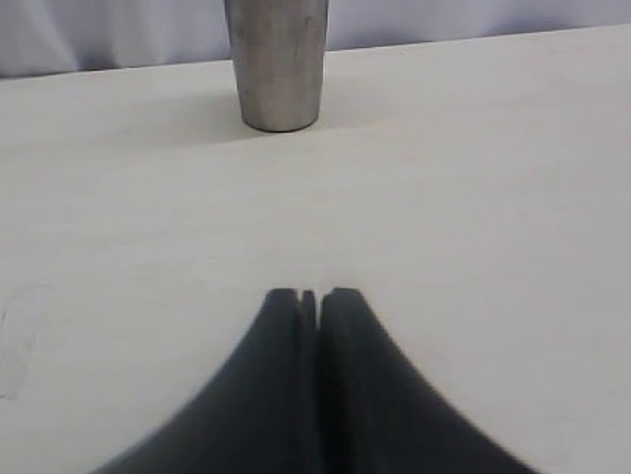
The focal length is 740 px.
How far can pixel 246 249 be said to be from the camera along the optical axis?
431 mm

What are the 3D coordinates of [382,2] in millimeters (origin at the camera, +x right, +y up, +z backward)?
(62, 215, -667)

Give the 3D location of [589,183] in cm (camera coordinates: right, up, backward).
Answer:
(17.8, 3.5, -48.2)

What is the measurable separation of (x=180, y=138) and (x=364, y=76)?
0.584ft

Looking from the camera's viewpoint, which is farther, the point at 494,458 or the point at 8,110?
the point at 8,110

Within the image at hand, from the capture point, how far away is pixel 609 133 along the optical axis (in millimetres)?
536

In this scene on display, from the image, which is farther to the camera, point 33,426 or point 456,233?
point 456,233

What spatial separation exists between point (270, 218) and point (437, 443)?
1.265ft

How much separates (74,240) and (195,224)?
70mm

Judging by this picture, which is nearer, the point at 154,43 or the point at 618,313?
the point at 618,313

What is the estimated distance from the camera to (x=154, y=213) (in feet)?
1.521

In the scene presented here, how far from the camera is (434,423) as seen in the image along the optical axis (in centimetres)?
8.0

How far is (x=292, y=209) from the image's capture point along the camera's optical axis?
0.465 meters

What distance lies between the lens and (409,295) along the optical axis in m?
0.397

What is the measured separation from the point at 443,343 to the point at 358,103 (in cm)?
27.2

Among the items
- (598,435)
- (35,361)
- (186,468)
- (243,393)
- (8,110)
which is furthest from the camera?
(8,110)

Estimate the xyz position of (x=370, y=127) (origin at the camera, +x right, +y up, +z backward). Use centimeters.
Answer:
(4.1, 8.2, -55.3)

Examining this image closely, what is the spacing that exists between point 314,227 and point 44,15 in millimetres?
332

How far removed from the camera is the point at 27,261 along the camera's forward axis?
1.405 feet

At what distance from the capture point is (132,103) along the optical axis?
1.950ft

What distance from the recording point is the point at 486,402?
338 millimetres

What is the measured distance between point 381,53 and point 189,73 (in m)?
0.175

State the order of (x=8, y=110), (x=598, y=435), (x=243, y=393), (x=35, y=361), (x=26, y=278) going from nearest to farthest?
(x=243, y=393) < (x=598, y=435) < (x=35, y=361) < (x=26, y=278) < (x=8, y=110)
